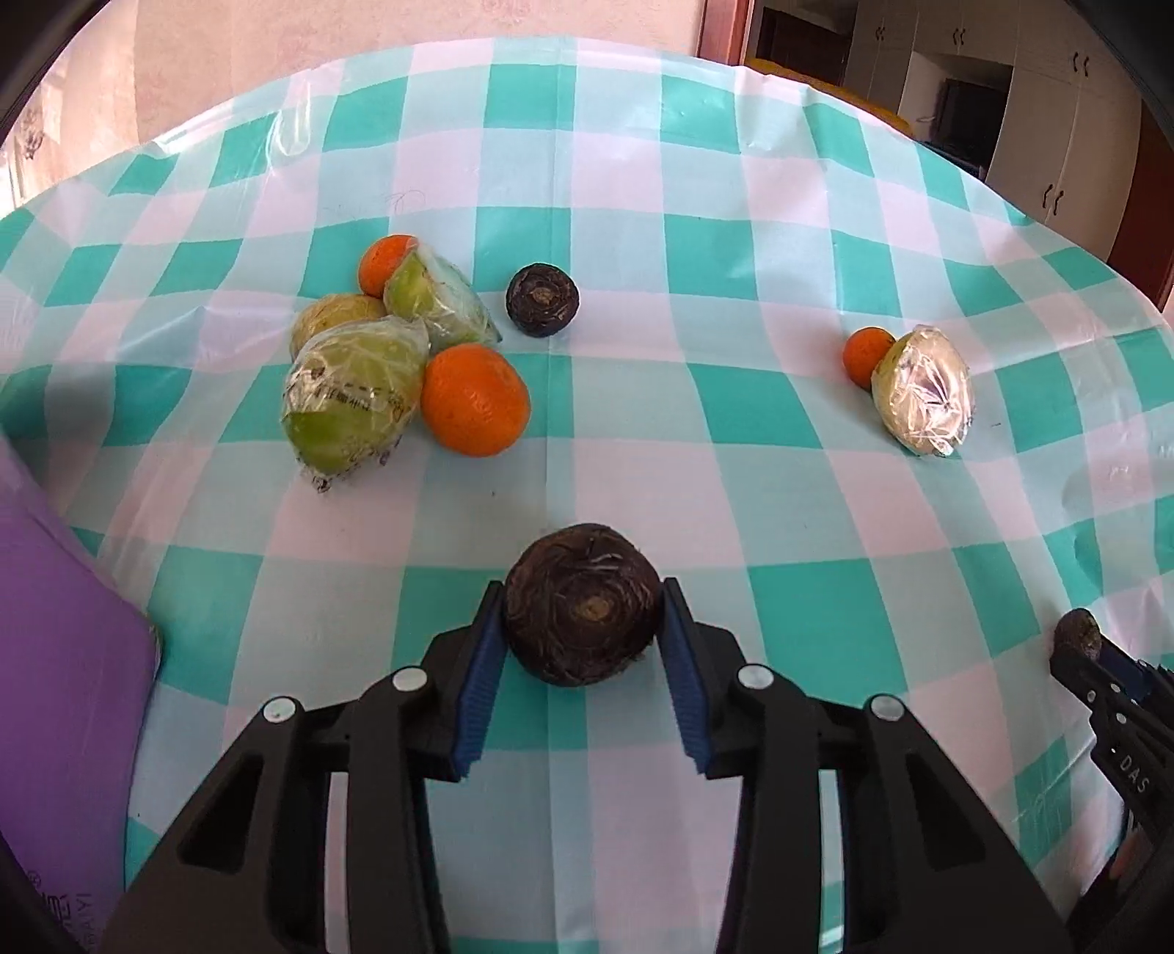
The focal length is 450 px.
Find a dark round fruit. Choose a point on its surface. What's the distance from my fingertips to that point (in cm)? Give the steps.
Where the fingertips would meet: pixel (584, 601), depth ≈ 13.1 cm
Dark round fruit: pixel (585, 610), depth ≈ 10.3 cm
Ahead = object depth − fingertip depth = 10.3 − 13.1 = -2.8 cm
Right of the fingertips ≈ 0.0 cm
Down from the fingertips ≈ -0.5 cm
Distance = √(ahead² + right² + down²) = √((-2.8)² + 0.0² + (-0.5)²) = 2.8 cm
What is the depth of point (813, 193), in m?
0.23
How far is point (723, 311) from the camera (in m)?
0.24
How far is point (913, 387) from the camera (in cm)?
17.5
